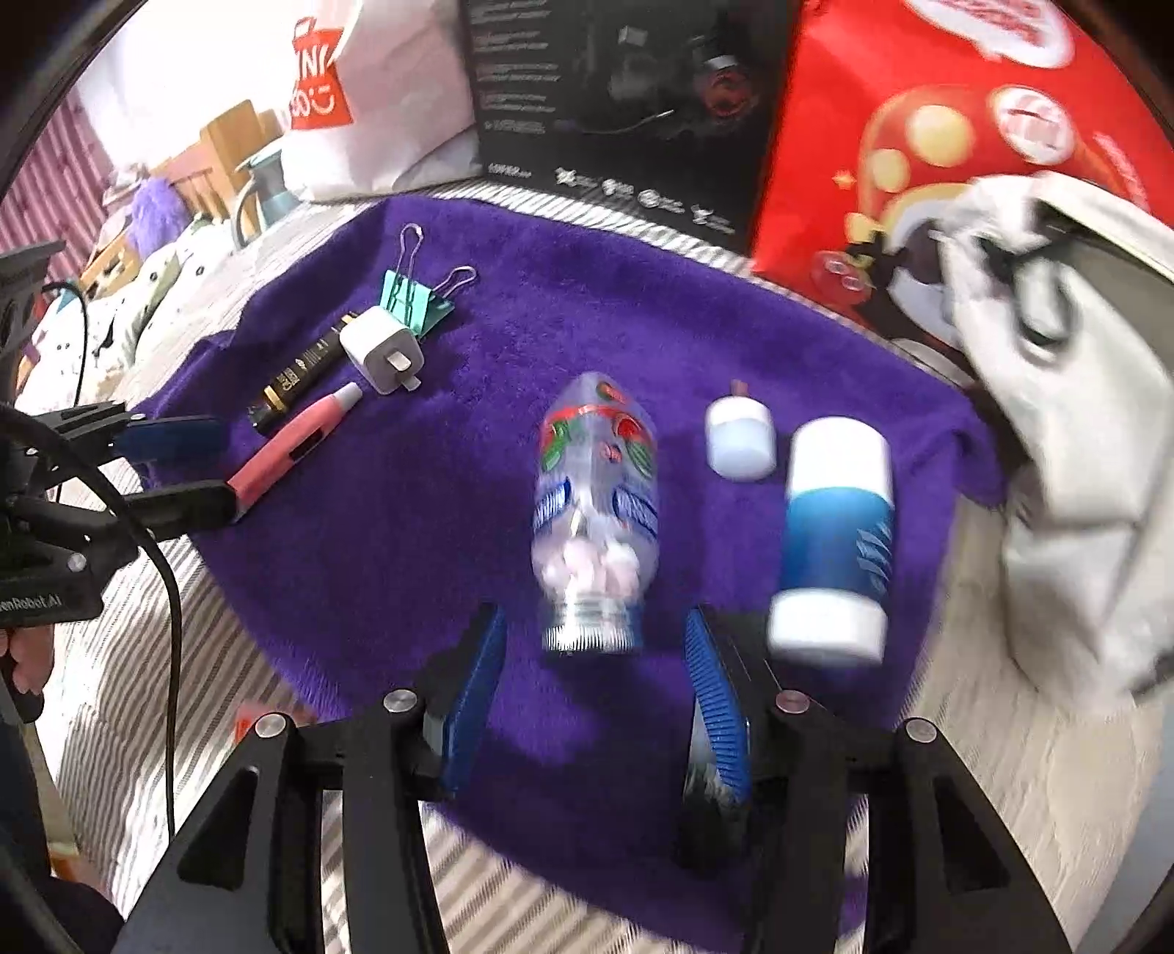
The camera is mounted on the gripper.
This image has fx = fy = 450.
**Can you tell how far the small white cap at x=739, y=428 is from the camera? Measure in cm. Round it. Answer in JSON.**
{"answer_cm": 15}

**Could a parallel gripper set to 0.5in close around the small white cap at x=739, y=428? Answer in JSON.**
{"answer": false}

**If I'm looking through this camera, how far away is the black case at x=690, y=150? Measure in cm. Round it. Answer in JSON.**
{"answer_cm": 19}

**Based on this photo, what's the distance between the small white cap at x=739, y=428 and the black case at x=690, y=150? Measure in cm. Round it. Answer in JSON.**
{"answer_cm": 17}

